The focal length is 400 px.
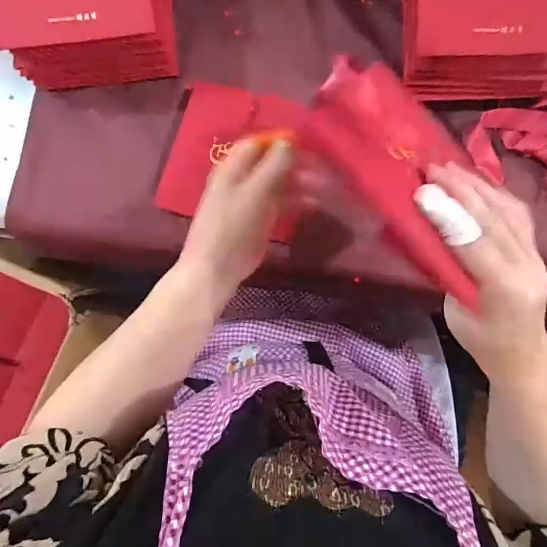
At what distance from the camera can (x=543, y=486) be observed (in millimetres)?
293

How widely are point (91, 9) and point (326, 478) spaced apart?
16.83 inches

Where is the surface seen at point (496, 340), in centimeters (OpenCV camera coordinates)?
(14.0, 4.1, 24.0)

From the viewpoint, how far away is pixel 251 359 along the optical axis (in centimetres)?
50.5

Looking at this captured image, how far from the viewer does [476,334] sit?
0.25 meters

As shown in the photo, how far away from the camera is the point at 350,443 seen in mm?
274

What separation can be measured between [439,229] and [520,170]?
0.758ft

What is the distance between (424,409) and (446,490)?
0.892ft

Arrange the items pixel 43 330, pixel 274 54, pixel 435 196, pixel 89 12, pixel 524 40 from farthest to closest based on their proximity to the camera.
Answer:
pixel 43 330 → pixel 274 54 → pixel 89 12 → pixel 524 40 → pixel 435 196

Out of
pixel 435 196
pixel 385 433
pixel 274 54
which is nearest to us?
pixel 435 196

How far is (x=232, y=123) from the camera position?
413 millimetres

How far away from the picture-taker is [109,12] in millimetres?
363

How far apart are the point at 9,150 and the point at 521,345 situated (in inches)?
19.99

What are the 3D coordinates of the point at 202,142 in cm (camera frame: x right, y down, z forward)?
(-6.8, -13.4, 40.7)

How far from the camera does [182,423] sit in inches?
11.29

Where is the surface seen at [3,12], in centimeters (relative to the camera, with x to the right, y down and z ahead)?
(-23.7, -23.4, 36.6)

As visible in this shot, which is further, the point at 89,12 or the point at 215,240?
the point at 89,12

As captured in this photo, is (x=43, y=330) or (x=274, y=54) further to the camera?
(x=43, y=330)

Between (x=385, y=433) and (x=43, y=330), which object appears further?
(x=43, y=330)

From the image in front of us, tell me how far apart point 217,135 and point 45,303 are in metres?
0.45

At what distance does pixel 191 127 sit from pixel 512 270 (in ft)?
1.06

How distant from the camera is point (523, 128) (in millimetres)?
359

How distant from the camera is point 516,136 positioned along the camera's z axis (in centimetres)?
37.1
